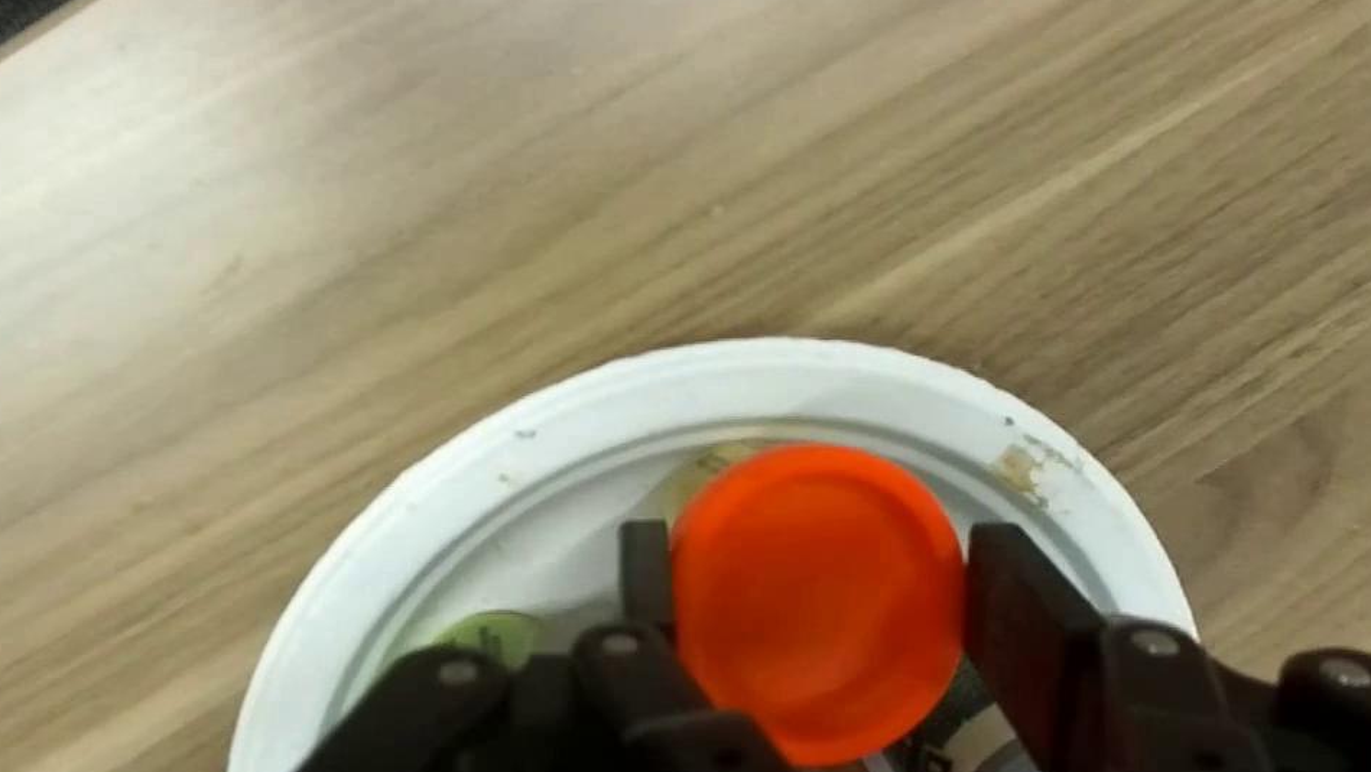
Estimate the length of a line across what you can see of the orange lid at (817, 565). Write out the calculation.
Actual size: about 5.0 cm
Opposite edges: (817, 445), (817, 764)
Apparent size = 764 - 445 = 319 px
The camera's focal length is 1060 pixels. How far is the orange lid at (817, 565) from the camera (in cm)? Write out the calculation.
Distance from the camera = focal length * actual size / apparent size = 1060 * 5.0 / 319 = 16.6 cm
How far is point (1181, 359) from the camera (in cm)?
23.7
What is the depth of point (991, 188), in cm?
22.3
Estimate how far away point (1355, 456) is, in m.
0.249
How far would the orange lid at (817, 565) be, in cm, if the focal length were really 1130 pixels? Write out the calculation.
Distance from the camera = focal length * actual size / apparent size = 1130 * 5.0 / 319 = 17.7 cm
